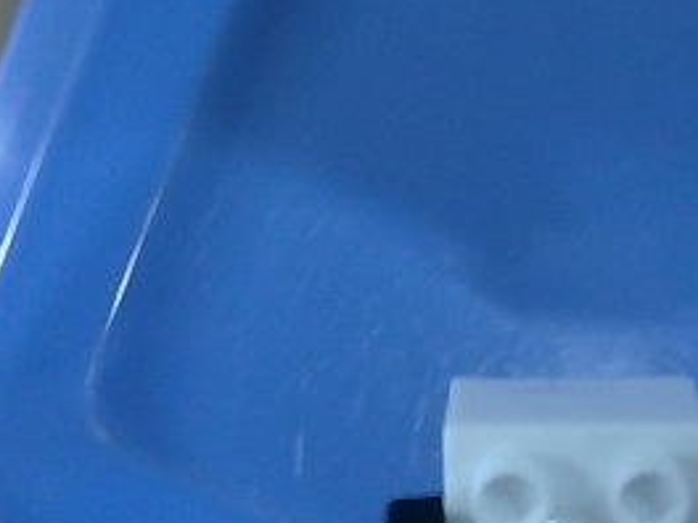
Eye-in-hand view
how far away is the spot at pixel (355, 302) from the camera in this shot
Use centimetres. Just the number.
23.5

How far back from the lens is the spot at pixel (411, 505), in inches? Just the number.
6.3

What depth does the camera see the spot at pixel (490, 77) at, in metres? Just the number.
0.221

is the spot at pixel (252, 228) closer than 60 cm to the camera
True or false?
True.

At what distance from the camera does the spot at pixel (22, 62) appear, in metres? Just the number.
0.209

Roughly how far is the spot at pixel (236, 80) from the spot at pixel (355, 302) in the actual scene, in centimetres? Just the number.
4.8

